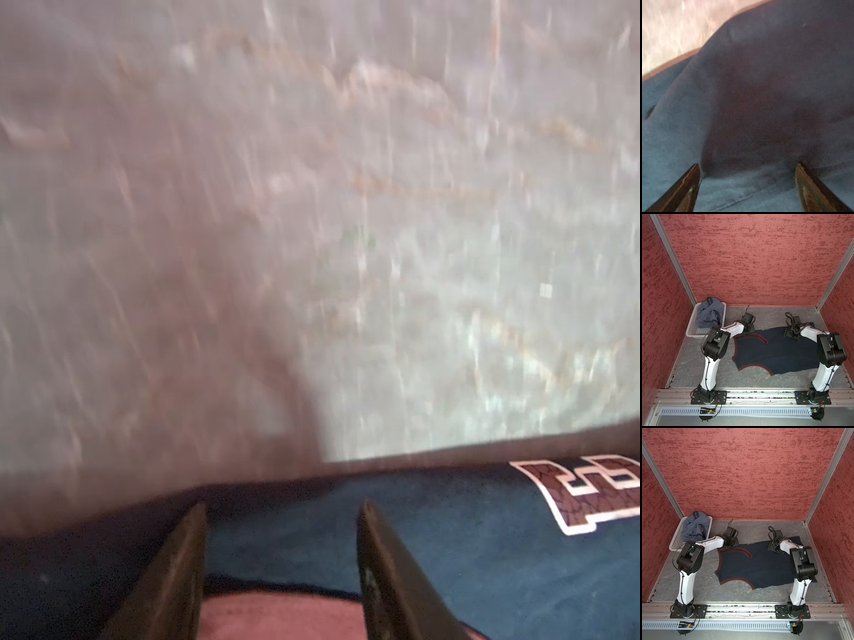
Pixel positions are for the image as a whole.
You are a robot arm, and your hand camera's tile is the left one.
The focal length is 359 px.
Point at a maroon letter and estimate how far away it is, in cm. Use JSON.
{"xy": [604, 493], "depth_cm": 13.1}
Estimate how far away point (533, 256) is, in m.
0.134
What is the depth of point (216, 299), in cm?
9.8
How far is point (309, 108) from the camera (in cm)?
10.5
